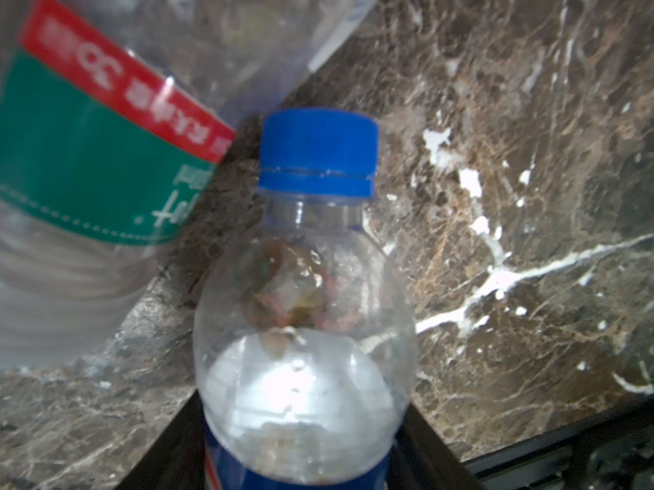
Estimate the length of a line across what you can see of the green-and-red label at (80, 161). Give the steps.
Real size: about 2.7 cm
Edges: (46, 220), (140, 61)
Size in pixels = sqrt((140 - 46)^2 + (220 - 61)^2) = 185 px
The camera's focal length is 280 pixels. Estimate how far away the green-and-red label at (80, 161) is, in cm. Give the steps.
Depth = focal length * real size / size in pixels = 280 * 2.7 / 185 = 4.1 cm
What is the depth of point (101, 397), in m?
0.103
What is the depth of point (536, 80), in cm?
10.9
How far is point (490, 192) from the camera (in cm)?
11.8
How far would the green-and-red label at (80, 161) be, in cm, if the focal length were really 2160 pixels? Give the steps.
Depth = focal length * real size / size in pixels = 2160 * 2.7 / 185 = 31.5 cm
